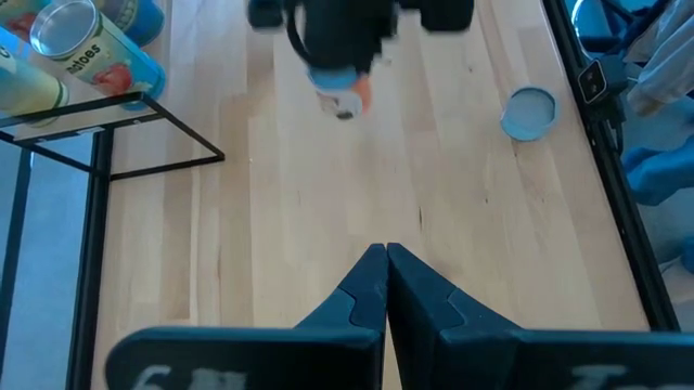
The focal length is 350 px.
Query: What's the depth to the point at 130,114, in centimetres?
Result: About 39.8 centimetres.
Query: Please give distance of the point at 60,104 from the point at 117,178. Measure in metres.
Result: About 0.167 metres.
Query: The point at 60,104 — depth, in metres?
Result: About 0.420 metres.
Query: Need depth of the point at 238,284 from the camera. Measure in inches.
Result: About 19.1 inches.
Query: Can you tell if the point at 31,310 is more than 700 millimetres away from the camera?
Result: Yes.
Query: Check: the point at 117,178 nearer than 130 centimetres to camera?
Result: Yes.
